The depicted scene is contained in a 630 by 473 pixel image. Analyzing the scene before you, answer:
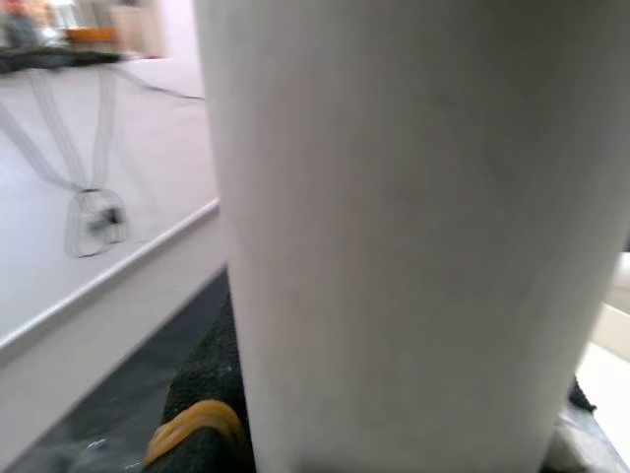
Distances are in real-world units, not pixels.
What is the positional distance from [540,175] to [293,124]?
2.7 centimetres

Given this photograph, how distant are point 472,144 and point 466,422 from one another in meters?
0.039

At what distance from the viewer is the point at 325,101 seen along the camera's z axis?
42 millimetres

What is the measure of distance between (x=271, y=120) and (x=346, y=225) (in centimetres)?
1.5

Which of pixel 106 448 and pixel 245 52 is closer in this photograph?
pixel 245 52

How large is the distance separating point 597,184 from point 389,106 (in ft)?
0.084

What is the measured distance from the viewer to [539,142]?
4.1cm

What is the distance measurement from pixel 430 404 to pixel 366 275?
22 millimetres

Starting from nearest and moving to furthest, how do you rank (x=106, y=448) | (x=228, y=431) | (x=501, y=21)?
(x=501, y=21)
(x=228, y=431)
(x=106, y=448)

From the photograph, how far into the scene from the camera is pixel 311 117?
0.043 meters

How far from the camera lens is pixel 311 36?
4.0cm

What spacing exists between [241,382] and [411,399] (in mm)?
27

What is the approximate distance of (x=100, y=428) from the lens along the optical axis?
0.256m

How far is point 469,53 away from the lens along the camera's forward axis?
3.8cm

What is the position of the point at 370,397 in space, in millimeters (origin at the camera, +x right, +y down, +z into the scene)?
(7, 23, 55)

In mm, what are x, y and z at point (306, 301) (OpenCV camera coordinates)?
(-1, 9, 52)

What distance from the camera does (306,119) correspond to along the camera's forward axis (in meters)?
0.043

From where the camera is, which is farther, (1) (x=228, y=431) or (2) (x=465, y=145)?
(1) (x=228, y=431)

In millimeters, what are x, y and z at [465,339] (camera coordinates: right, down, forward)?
(18, 13, 49)

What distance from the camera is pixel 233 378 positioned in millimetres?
65

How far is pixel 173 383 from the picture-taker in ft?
0.216

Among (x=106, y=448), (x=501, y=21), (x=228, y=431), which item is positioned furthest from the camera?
(x=106, y=448)

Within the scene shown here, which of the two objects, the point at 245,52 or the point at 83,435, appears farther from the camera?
the point at 83,435
